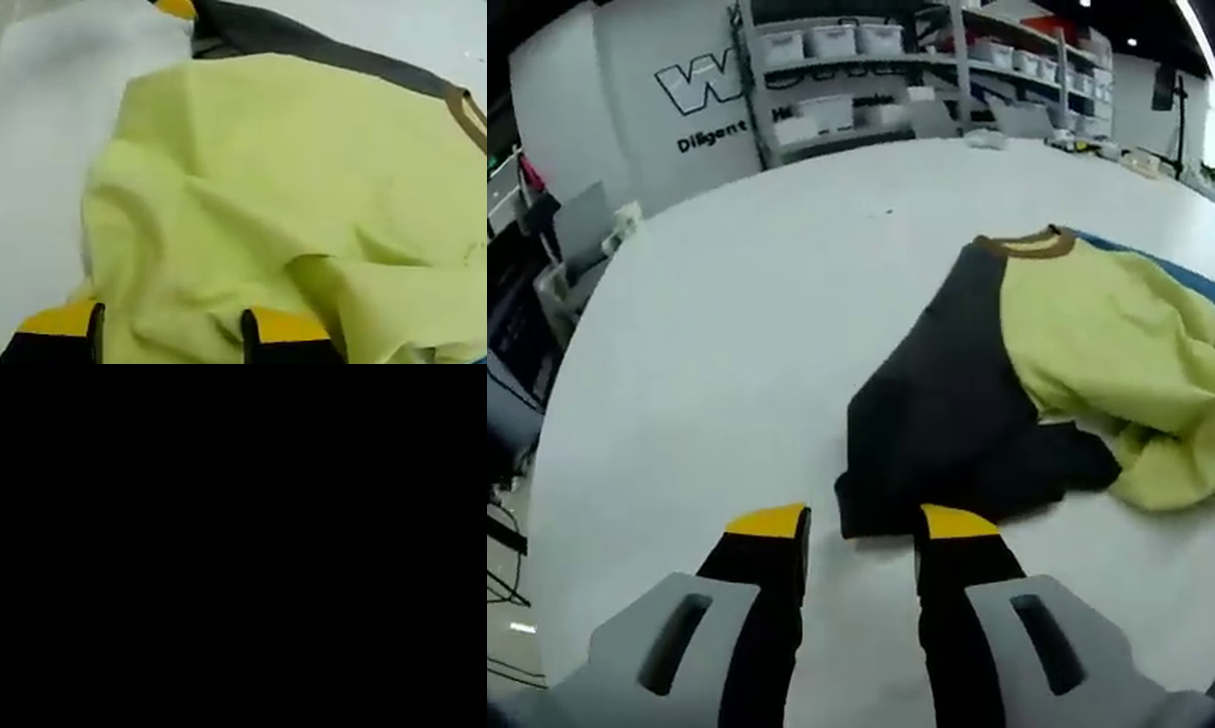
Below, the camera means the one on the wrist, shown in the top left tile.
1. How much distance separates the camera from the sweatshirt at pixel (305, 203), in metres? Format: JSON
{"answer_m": 0.19}
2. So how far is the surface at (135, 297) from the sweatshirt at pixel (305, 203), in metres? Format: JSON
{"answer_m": 0.10}
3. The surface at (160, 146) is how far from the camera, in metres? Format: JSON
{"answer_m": 0.19}
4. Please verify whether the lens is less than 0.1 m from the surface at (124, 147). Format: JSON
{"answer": false}
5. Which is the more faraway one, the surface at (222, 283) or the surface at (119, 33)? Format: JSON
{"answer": "surface at (119, 33)"}
